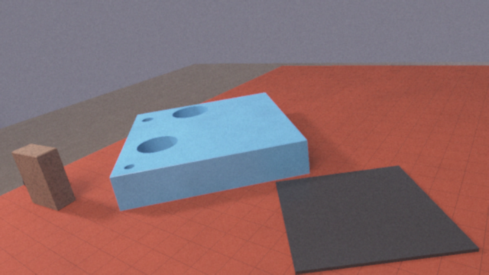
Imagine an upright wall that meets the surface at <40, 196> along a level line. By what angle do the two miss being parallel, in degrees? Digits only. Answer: 0
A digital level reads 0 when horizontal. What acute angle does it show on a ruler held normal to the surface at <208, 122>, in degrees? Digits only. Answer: 90
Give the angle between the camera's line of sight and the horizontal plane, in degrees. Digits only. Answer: 22
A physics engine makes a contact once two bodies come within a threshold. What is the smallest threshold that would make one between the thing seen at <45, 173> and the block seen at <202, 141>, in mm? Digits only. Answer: 46
